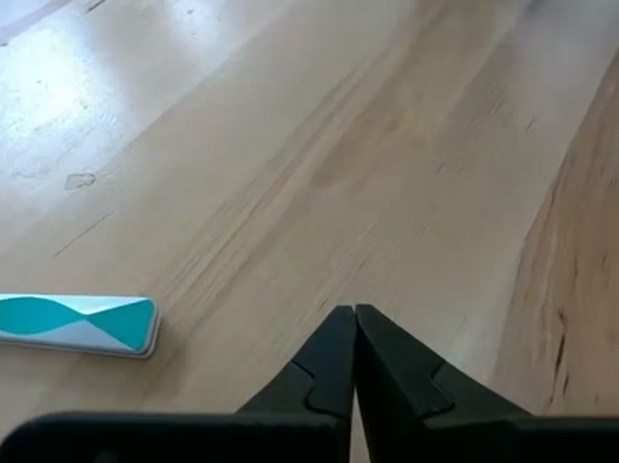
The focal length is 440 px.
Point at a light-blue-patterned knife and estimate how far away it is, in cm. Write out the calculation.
Location: (90, 323)
Edge pixels: (16, 342), (18, 294)
Span in the image = √((18 − 16)² + (342 − 294)²) = 48 px
Actual span ≈ 1.3 cm
Distance from the camera = focal length × actual span / span in the image = 440 × 1.3 / 48 = 11.9 cm
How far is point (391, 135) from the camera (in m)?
0.163
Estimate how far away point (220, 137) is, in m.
0.163
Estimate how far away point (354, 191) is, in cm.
15.0
